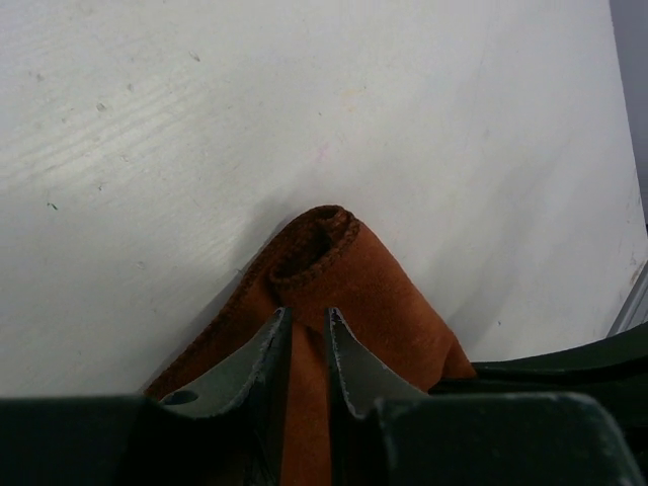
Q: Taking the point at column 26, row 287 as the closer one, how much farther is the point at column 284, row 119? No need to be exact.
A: The point at column 284, row 119 is farther by 0.05m.
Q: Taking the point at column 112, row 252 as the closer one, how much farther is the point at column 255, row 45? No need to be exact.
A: The point at column 255, row 45 is farther by 0.03m.
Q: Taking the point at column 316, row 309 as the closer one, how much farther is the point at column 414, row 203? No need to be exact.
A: The point at column 414, row 203 is farther by 0.06m.
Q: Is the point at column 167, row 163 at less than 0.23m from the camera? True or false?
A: True
